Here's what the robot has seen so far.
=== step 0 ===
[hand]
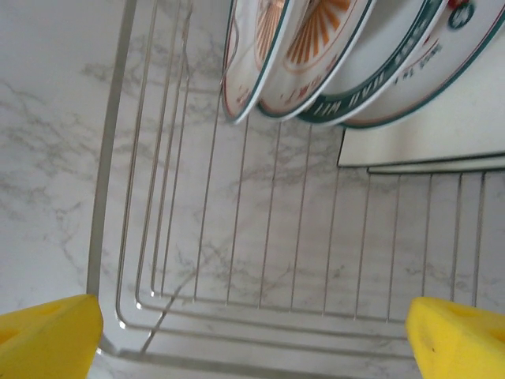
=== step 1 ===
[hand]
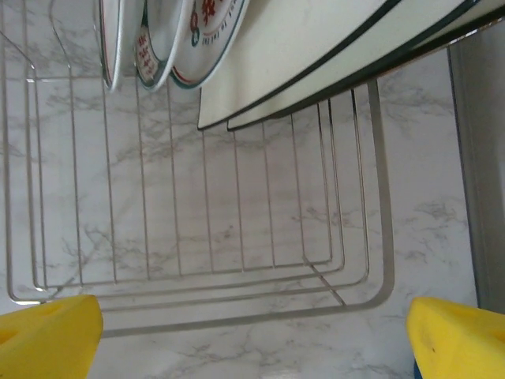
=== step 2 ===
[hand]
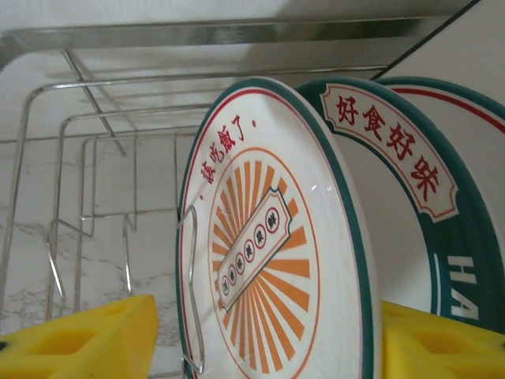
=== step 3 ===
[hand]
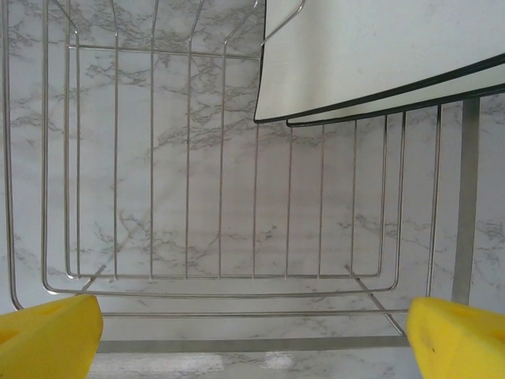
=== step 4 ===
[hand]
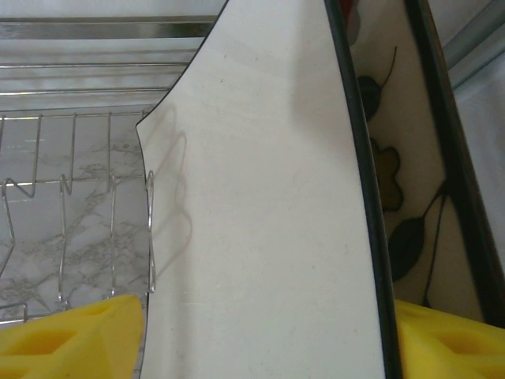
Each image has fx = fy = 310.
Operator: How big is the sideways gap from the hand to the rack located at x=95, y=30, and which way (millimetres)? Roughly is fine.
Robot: left 111
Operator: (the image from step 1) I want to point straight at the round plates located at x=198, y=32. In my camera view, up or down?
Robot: up
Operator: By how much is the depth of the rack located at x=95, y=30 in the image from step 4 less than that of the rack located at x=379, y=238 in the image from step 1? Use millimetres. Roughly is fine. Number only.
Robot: 127
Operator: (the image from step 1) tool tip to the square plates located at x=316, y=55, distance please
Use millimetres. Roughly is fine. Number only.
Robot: 140
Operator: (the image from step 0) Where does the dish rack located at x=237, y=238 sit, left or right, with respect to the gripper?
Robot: left
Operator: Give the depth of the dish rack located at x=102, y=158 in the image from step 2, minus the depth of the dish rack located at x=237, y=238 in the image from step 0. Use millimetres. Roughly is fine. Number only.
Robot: -50
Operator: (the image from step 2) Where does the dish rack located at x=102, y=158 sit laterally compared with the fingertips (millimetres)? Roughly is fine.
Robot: left 129
